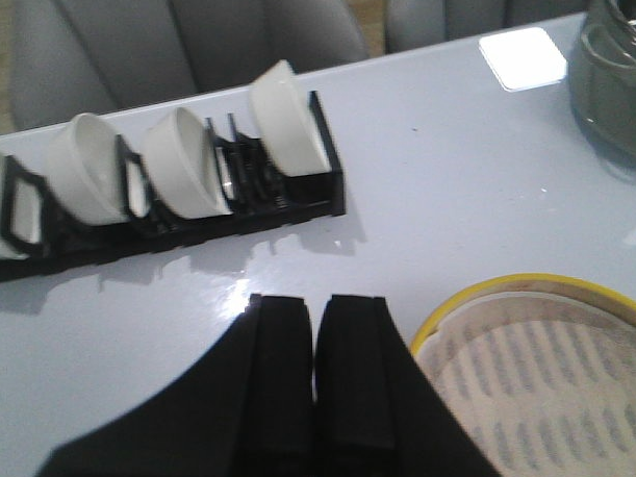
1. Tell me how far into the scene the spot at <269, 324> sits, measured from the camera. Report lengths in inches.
I'd estimate 4.1 inches.
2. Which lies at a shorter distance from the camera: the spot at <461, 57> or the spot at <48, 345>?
It looks like the spot at <48, 345> is nearer.
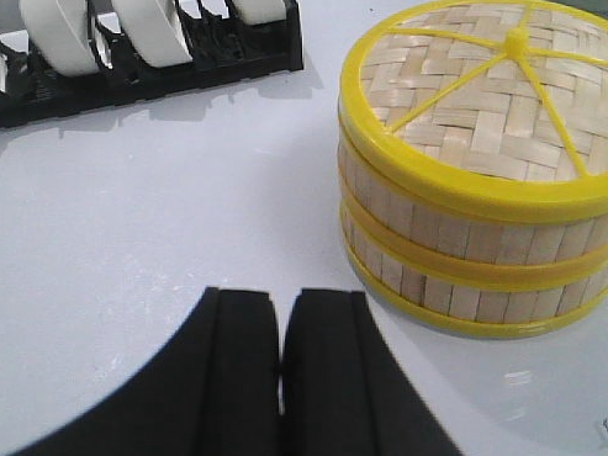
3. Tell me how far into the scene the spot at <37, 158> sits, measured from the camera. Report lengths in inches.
I'd estimate 23.7 inches.
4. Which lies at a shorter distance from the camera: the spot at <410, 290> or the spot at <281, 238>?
It looks like the spot at <410, 290> is nearer.
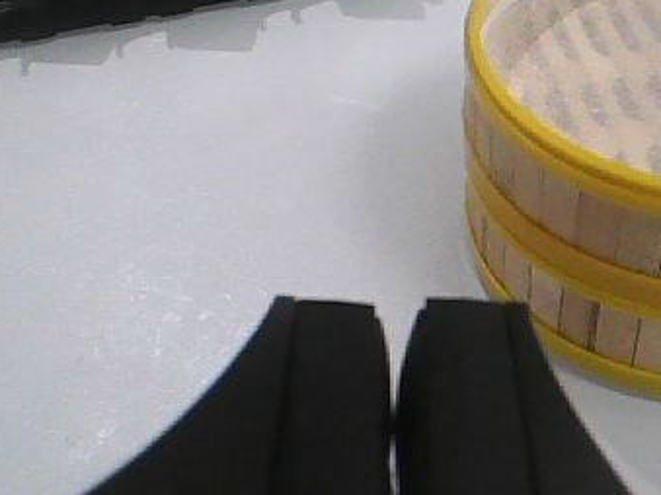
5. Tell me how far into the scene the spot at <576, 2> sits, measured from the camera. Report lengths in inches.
I'd estimate 18.5 inches.
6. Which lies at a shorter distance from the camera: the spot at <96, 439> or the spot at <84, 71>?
It looks like the spot at <96, 439> is nearer.
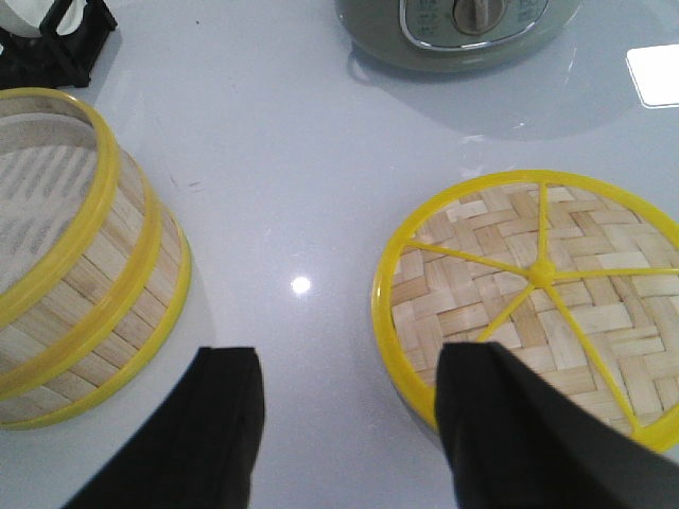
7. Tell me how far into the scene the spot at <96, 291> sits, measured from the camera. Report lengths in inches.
I'd estimate 12.9 inches.
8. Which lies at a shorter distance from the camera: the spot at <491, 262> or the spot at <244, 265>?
It looks like the spot at <491, 262> is nearer.
